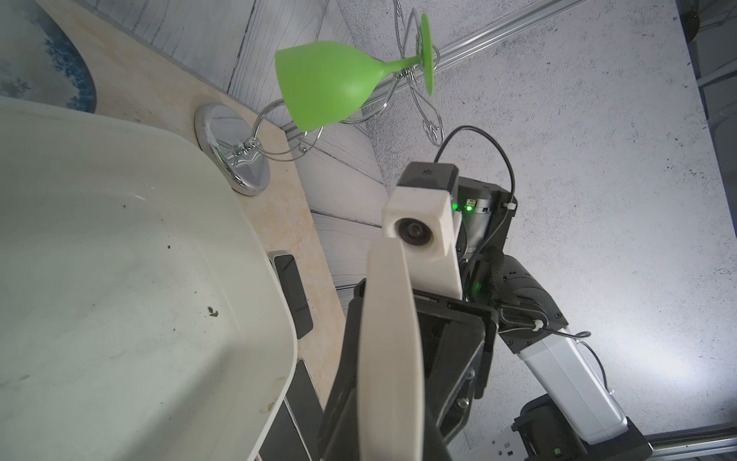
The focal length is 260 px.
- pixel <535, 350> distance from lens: 10.9 in
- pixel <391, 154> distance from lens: 27.4 in
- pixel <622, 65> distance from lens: 23.0 in
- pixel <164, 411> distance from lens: 9.3 in
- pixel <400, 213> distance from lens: 4.6 in
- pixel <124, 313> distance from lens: 9.0 in
